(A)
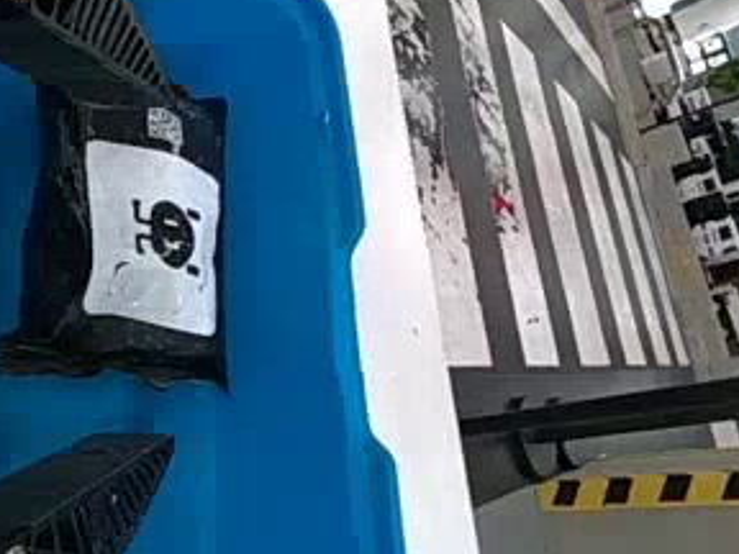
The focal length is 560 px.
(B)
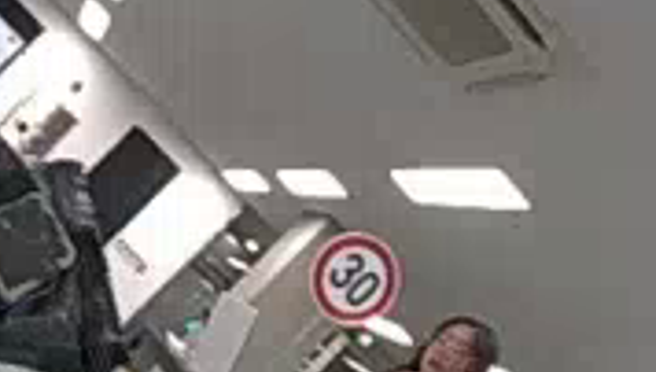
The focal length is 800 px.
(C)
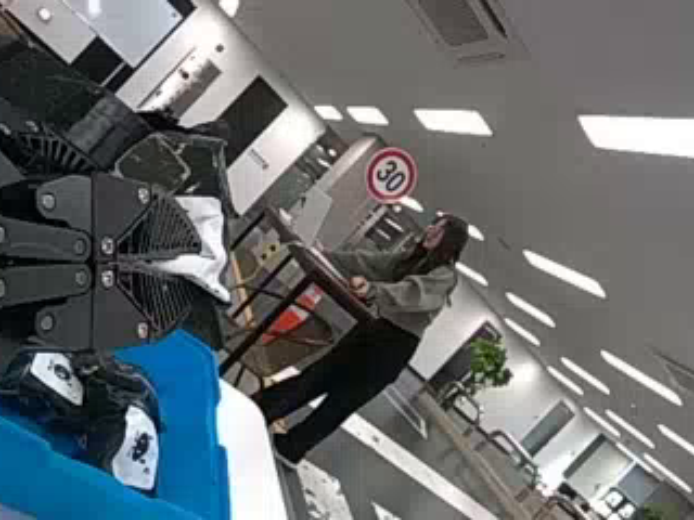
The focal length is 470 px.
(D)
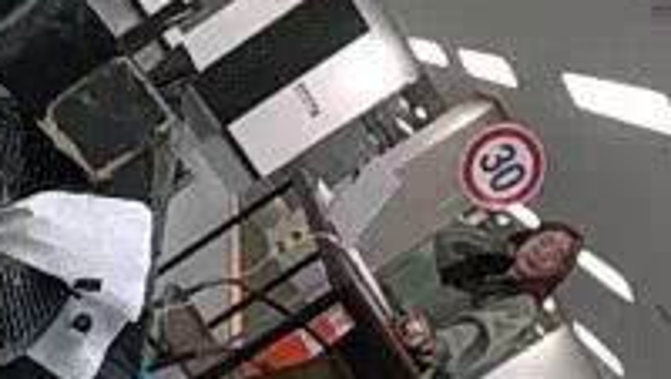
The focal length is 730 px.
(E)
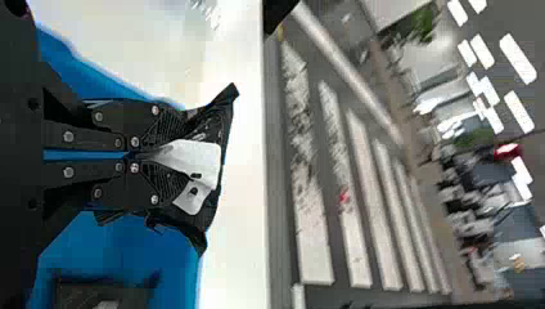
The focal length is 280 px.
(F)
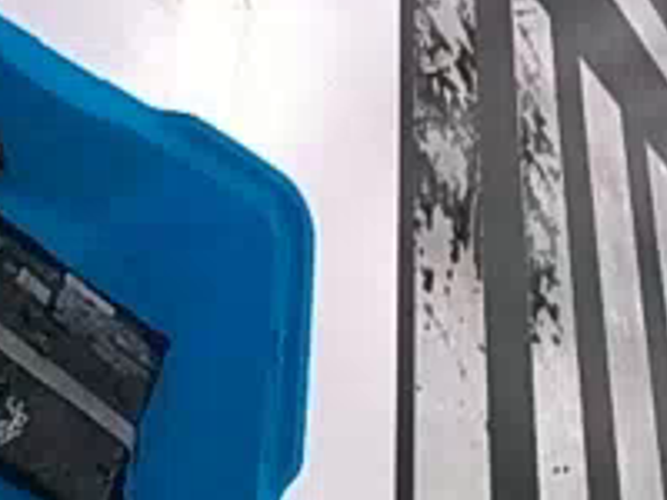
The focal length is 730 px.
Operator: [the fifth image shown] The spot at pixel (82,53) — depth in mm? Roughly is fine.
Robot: Around 316 mm.
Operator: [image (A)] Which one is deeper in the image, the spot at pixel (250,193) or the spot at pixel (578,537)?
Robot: The farther one is the spot at pixel (578,537).
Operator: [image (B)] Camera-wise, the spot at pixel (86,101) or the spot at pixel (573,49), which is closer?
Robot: The spot at pixel (573,49) sits closer.
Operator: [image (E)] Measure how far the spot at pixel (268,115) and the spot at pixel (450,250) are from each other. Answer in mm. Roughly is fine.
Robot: 5960 mm or so.
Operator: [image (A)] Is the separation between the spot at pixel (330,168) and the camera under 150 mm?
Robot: no
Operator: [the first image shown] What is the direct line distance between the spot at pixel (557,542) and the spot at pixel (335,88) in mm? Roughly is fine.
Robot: They're about 2215 mm apart.
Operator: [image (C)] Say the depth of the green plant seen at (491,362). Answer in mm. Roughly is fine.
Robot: Maybe 6629 mm.
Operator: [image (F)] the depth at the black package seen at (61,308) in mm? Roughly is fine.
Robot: It's about 241 mm away.
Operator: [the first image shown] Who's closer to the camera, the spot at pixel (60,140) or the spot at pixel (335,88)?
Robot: The spot at pixel (60,140) is closer.
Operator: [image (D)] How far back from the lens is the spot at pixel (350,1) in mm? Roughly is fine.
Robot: Close to 7243 mm.
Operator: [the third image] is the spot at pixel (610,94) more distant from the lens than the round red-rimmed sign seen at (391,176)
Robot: no
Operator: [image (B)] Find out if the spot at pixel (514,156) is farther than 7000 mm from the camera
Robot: no
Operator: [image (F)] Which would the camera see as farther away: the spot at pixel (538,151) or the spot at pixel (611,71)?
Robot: The spot at pixel (611,71) sits farther back.
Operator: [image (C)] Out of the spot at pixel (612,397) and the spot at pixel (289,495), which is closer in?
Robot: The closer one is the spot at pixel (289,495).
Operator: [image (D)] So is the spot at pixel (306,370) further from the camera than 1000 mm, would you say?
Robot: yes
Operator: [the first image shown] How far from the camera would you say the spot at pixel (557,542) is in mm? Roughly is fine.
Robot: It's about 2053 mm away.
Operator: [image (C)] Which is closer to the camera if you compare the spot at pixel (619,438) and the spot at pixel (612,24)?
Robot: The spot at pixel (612,24) is closest.
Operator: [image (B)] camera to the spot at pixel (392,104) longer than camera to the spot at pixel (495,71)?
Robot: yes
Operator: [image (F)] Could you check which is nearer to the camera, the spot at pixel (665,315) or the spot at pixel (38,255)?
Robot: That's the spot at pixel (38,255).
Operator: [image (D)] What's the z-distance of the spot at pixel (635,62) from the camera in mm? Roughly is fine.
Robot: Roughly 3870 mm from the viewpoint.
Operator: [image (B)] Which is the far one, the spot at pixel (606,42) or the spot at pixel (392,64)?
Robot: Farther: the spot at pixel (392,64)
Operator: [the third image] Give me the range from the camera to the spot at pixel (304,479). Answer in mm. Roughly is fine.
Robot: The depth is 2615 mm.
